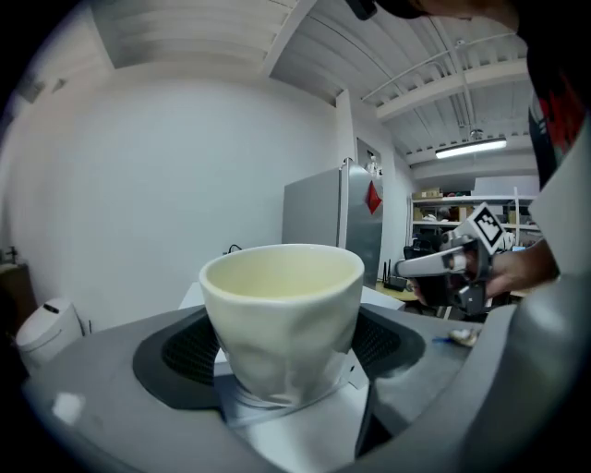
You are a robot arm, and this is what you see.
I want to know how far the surface at (279, 241) is from the camera. (in centimetres) Round it.
It's roughly 109 cm from the lens.

What's the depth of the surface at (321, 117) in this frame (centimetres)? Round it.
About 125 cm from the camera.

Is the surface at (302, 191) set back farther from the camera than the surface at (283, 240)? (Y/N)
N

please estimate depth for the surface at (228, 125)
(in centimetres) Round it.
It's 83 cm away.

How far does the camera sit from the surface at (271, 181) (centimetres)? Round it.
Depth: 103 cm.

How far off is the surface at (367, 128) from the surface at (302, 191) (centimetres)? Round it.
Around 142 cm.

Could you work out the distance between the surface at (279, 241) and the surface at (321, 117) (centimetres)? Round it.
Straight line: 142 cm.

Camera distance of the surface at (367, 128) (centimetres)? Round it.
136 cm from the camera.

